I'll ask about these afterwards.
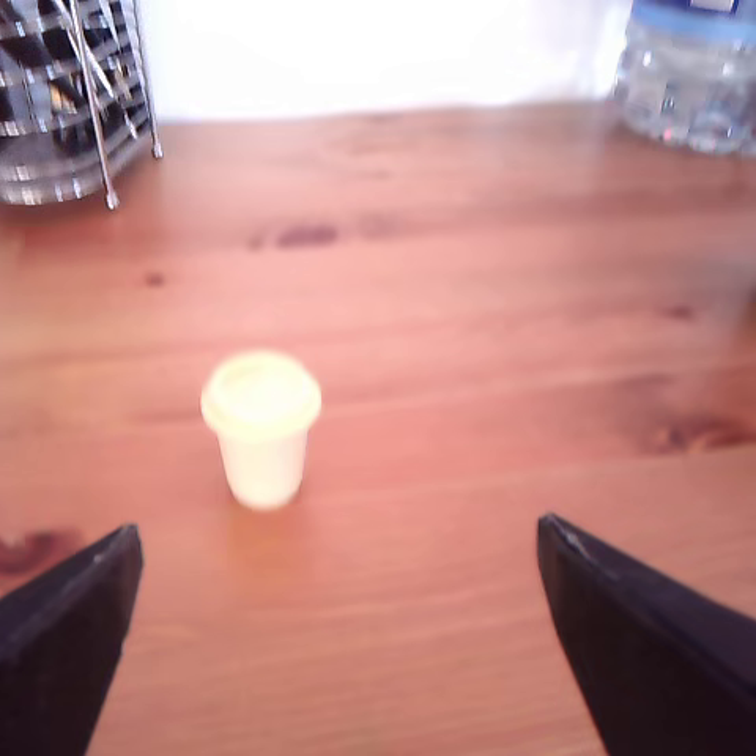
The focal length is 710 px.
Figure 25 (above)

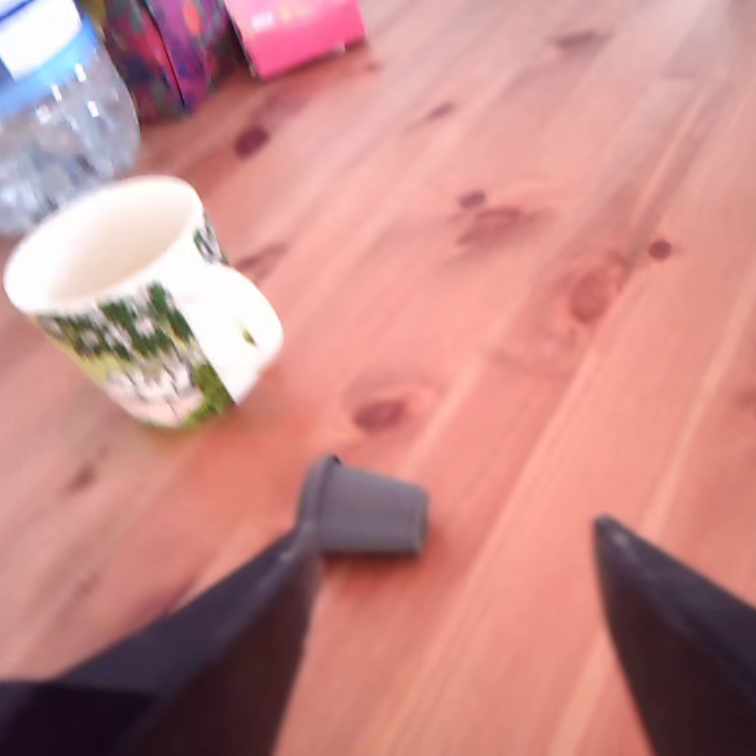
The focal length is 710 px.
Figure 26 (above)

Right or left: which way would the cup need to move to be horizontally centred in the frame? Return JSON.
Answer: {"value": "right"}
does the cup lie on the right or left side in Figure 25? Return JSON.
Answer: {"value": "left"}
